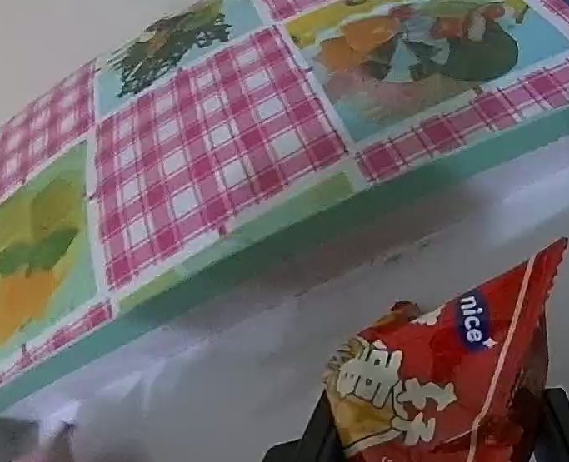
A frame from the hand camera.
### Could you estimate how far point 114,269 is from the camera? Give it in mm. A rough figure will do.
about 226 millimeters

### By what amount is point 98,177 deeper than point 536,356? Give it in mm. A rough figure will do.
about 175 millimeters

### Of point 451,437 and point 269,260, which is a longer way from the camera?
point 269,260

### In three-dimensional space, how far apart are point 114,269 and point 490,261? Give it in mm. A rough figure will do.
about 161 millimeters

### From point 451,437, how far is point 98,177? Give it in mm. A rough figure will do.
about 232 millimeters

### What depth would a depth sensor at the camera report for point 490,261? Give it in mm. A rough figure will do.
about 156 millimeters

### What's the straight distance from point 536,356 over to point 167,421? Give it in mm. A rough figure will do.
about 132 millimeters

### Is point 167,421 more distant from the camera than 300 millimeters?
no

